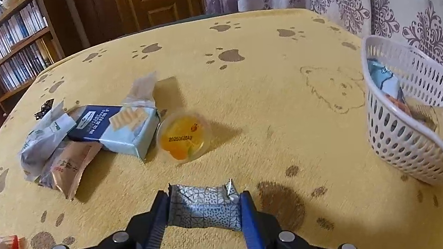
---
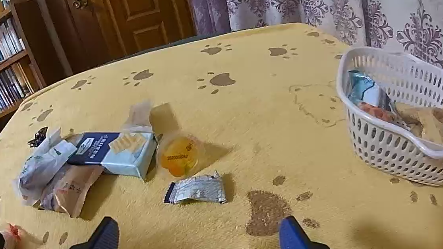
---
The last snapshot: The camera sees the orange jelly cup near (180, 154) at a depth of 9 inches.
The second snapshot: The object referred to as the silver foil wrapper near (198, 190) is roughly 2 inches long.
